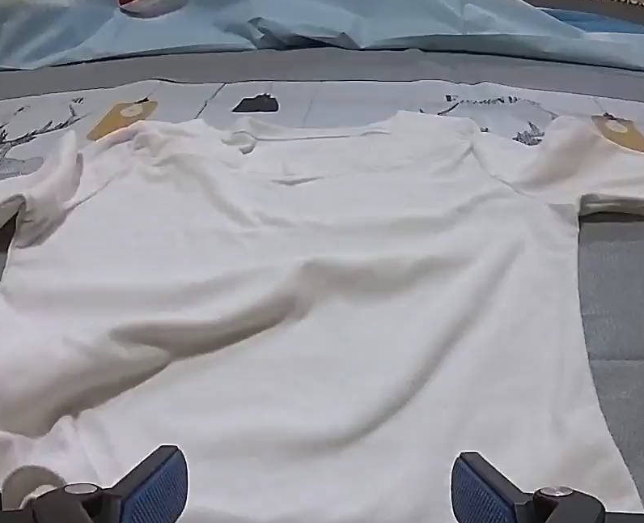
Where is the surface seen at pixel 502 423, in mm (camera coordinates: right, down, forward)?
(100, 88, 314)

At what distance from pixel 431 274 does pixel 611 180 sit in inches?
10.18

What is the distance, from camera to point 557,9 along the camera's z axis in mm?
1166

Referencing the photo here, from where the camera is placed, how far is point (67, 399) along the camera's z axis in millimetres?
324

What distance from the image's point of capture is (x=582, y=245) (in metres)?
0.461

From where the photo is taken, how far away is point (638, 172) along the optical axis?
567mm

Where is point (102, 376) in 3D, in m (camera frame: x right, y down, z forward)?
(-0.130, 0.066, 0.338)

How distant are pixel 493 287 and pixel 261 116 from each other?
39.8 centimetres

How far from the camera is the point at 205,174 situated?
0.558 metres

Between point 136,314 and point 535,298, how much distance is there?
0.269 metres

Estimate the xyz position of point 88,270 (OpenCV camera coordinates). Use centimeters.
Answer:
(-18.3, 0.4, 45.2)

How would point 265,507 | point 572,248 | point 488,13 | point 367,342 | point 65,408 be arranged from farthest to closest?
point 488,13
point 572,248
point 367,342
point 65,408
point 265,507

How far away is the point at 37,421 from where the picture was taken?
1.022ft

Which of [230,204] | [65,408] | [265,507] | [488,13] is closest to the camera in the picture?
[265,507]

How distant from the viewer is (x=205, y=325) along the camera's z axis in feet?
1.211

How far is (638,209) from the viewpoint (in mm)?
490

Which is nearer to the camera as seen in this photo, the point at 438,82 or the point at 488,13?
the point at 438,82

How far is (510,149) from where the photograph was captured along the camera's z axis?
60.2 cm

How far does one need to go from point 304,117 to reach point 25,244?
34.9cm

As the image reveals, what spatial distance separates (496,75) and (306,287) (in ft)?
1.836

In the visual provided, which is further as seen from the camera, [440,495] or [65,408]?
[65,408]

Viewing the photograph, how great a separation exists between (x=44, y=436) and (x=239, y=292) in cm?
15.6

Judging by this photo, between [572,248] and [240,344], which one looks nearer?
[240,344]
